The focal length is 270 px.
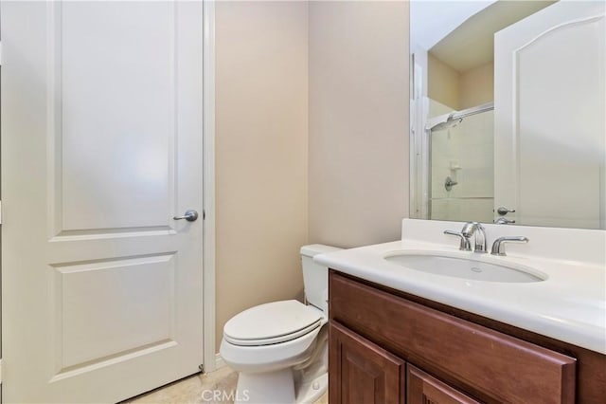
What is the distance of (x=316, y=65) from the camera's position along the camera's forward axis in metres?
1.75

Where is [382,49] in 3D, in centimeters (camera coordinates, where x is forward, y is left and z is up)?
(134, -40, 76)

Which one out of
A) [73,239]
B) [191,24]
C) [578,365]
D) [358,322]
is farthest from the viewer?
[191,24]

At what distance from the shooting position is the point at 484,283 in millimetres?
560

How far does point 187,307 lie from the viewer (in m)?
1.42

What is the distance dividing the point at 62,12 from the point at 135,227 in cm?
96

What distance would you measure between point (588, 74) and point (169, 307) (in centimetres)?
187

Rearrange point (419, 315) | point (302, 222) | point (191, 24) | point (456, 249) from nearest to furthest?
1. point (419, 315)
2. point (456, 249)
3. point (191, 24)
4. point (302, 222)

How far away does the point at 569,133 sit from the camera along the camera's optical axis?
808 millimetres

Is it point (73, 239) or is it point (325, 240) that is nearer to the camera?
point (73, 239)

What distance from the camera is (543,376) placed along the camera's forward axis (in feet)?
1.38

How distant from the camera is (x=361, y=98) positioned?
4.73 ft

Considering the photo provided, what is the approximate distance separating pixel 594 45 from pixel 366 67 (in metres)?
0.85

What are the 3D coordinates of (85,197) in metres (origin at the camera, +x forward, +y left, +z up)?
(1.19, 0.97, 0.02)

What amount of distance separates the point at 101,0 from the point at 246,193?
111 cm

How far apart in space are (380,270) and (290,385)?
2.93 ft

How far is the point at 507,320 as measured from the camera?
1.47ft

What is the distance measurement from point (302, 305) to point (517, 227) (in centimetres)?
98

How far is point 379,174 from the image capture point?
136 centimetres

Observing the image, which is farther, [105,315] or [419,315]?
[105,315]

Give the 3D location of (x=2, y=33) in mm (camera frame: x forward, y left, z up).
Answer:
(1025, 1160, 648)

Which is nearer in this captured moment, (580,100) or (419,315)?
(419,315)

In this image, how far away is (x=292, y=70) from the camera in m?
1.77
